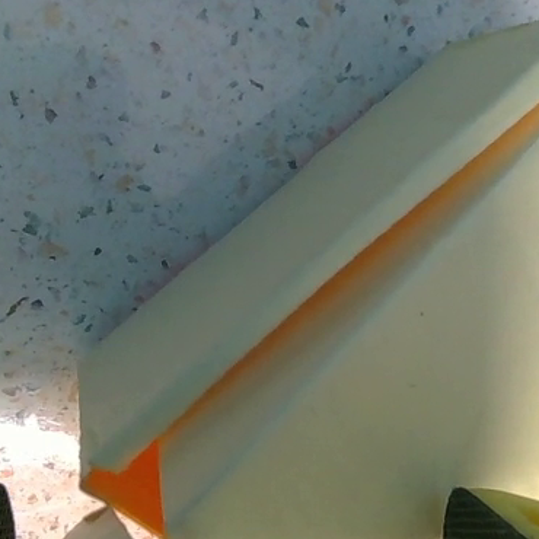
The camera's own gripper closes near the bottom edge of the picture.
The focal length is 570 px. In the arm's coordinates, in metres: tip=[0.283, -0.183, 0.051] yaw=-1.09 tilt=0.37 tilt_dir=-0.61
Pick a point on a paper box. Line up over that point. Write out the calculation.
Paper box: pixel (447, 309)
Where the gripper would land: (227, 516)
Offset right in the image ≈ 0.032 m
Offset up in the image ≈ 0.034 m
Image right, in the arm's axes = (cos(yaw), sin(yaw)) = (cos(-1.09), sin(-1.09)) = (0.462, -0.887)
Image up, in the arm's axes = (-sin(yaw), cos(yaw)) = (0.887, 0.462)
Move = offset right * image right + offset up * image up = 0.032 * (0.462, -0.887) + 0.034 * (0.887, 0.462) = (0.045, -0.013) m
Goal = tip + move = (0.283, -0.183) + (0.045, -0.013) = (0.328, -0.196) m
Length of the move = sqrt(0.045^2 + (-0.013)^2) = 0.047 m
Already lined up (within 0.02 m)? 0.047 >= 0.02, so no
